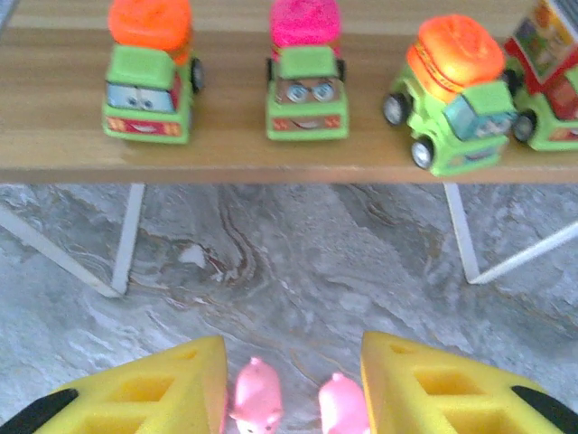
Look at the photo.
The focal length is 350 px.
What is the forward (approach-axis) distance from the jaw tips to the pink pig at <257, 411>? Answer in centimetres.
7.5cm
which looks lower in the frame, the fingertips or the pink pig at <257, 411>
The pink pig at <257, 411>
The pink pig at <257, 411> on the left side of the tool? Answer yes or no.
Yes
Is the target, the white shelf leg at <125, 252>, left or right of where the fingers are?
Left
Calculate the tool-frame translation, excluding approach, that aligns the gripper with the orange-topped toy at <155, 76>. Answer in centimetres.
4.5cm to the left, then 6.5cm up
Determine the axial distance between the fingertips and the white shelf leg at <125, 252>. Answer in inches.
6.9in
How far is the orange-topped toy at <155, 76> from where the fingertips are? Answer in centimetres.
9.6cm
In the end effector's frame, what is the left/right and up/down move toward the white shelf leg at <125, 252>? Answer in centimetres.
13.3cm to the left, then 7.4cm down
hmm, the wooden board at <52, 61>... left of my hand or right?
Left
